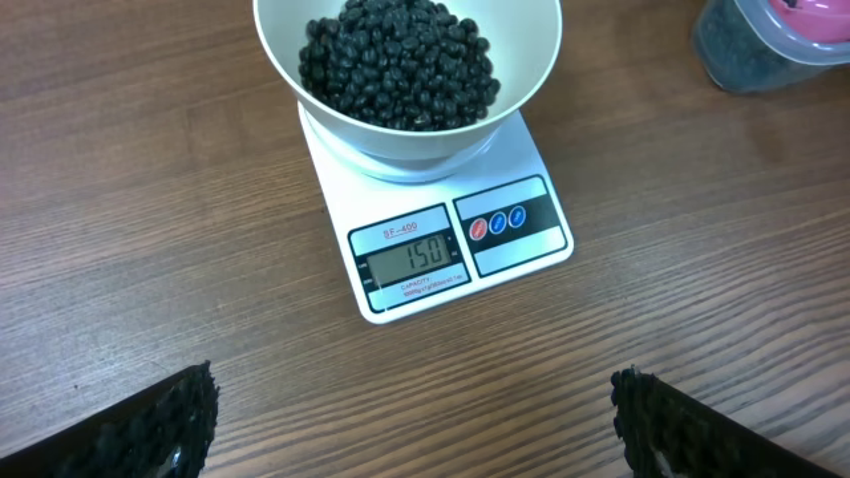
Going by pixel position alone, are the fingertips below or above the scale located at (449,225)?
below

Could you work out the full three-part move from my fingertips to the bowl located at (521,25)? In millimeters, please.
61mm right, 75mm up and 237mm forward

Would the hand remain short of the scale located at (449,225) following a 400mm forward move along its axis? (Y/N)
N

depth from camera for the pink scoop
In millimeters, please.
303mm

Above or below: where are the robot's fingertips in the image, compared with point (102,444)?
above

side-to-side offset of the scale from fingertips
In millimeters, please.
16mm right

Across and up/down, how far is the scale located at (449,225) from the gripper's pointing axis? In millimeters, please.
16mm right and 45mm down

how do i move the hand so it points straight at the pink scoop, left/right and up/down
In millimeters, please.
285mm right and 73mm up

